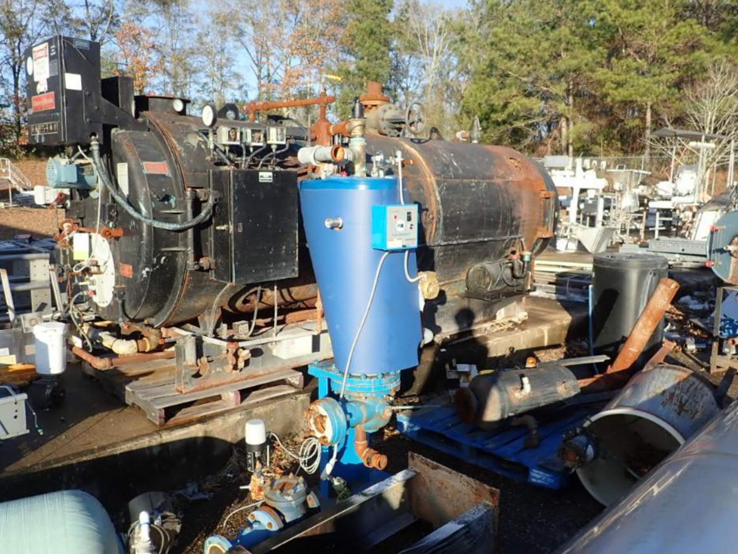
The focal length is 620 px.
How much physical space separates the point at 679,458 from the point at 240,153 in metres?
3.56

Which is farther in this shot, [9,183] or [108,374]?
[9,183]

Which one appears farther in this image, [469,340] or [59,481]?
[469,340]

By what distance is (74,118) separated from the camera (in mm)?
4210

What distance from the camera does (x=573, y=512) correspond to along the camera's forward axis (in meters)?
3.99

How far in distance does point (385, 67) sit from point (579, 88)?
9988 millimetres

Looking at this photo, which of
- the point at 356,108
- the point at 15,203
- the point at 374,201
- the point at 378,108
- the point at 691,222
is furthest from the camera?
the point at 15,203

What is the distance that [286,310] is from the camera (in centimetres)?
556

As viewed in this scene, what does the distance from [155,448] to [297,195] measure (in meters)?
1.97

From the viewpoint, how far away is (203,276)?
447 cm

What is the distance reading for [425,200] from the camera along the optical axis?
216 inches

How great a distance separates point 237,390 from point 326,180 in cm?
190

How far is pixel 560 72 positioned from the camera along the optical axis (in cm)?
2585

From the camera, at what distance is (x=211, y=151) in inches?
176

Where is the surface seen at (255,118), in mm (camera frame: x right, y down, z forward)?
(-1141, -1582, 6201)

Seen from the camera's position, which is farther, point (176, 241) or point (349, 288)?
point (176, 241)

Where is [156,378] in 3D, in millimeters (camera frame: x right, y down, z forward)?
(-1657, 788, 4808)

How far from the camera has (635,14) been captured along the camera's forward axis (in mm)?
23170

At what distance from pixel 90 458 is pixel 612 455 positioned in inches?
133

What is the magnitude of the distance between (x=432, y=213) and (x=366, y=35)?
28690 millimetres

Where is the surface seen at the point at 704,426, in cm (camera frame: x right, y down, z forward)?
(133, 59, 249)

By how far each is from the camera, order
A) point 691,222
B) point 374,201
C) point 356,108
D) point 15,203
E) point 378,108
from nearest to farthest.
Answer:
point 374,201 → point 356,108 → point 378,108 → point 691,222 → point 15,203

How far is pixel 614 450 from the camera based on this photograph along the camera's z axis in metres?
4.25
